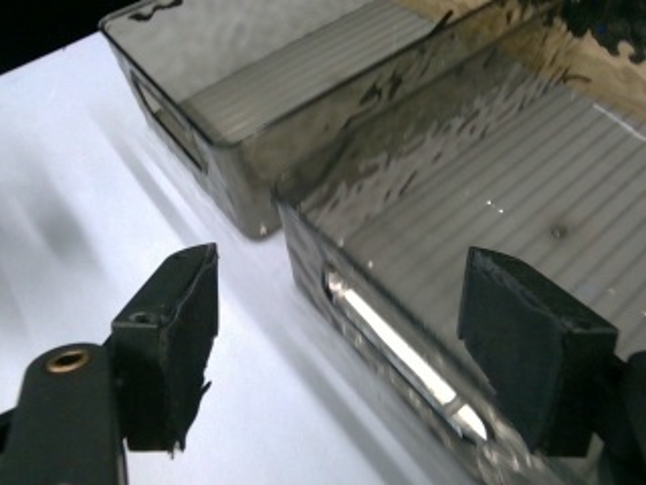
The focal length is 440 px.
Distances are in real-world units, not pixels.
- Pixel x=400, y=415 from pixel x=525, y=45, distance? Reply in plain English.
- The segment joining pixel x=400, y=415 and pixel x=525, y=45 has a length of 20.9 centimetres.
- How far off is pixel x=360, y=225 from whoever took this picture? Reply in plain English.
- The camera depth at pixel x=360, y=225 is 25.4 centimetres.
- Pixel x=368, y=364 and pixel x=437, y=87: distance? Reply in plain English.
- The Euclidean distance from pixel x=368, y=364 to pixel x=437, y=87 measures 13.7 centimetres.
- Which is the more faraway one, pixel x=188, y=195 or pixel x=437, y=87? Reply in plain English.
- Comparing how far pixel x=188, y=195 and pixel x=437, y=87 are from the camera, the farther is pixel x=188, y=195.
- What distance is pixel x=368, y=364 from the camera at? Reply in plain English.
- The image puts pixel x=368, y=364 at a depth of 20.9 centimetres.
- Please tell me the depth of pixel x=400, y=415 as seen from the camera. Reply in plain English.
- Measured from the camera, pixel x=400, y=415 is 19.7 centimetres away.
- depth from camera for pixel x=330, y=354
Reply in plain English.
- Pixel x=330, y=354 is at a depth of 21.5 centimetres.
- Give me the depth of pixel x=525, y=45. Reply in plain English.
- From where the picture was taken, pixel x=525, y=45 is about 25.0 centimetres away.
